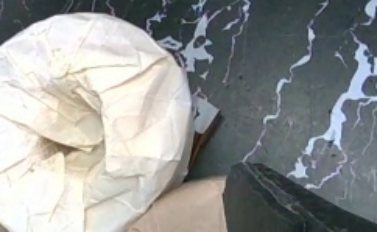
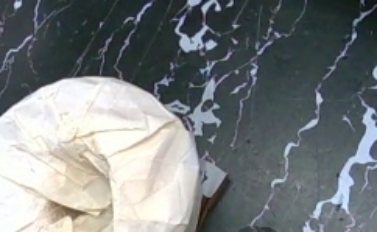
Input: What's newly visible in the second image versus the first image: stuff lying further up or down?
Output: up
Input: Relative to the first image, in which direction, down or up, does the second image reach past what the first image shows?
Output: up
